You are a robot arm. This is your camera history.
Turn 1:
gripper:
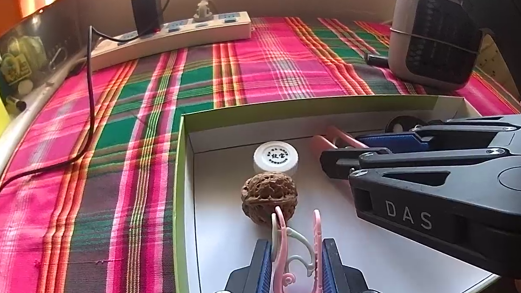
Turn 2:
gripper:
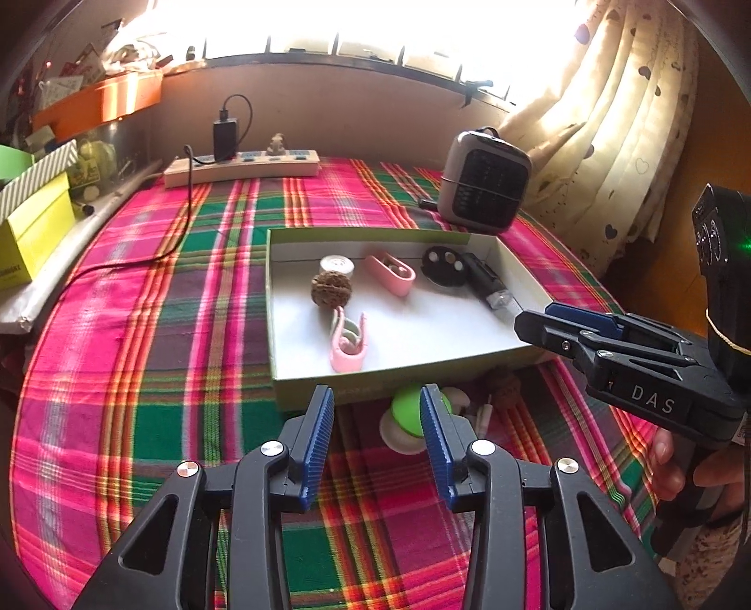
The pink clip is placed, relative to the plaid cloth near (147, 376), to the right in this shot.
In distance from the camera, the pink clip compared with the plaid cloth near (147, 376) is farther.
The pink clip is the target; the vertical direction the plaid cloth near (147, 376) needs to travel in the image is up.
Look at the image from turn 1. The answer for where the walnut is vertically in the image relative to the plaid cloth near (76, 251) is up.
